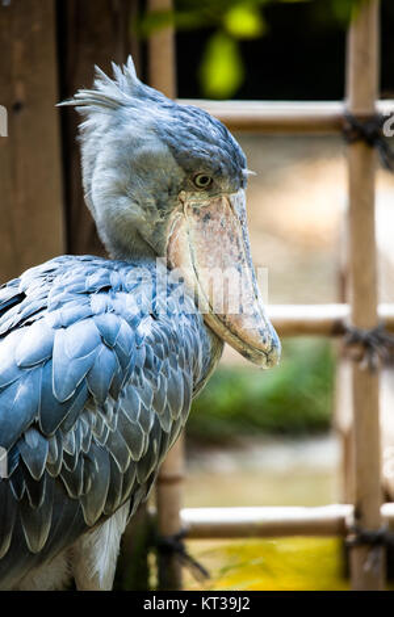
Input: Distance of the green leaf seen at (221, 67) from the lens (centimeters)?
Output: About 138.7 centimeters
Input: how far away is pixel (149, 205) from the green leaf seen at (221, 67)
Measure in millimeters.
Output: About 595 millimeters
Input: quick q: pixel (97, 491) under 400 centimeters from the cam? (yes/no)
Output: Yes
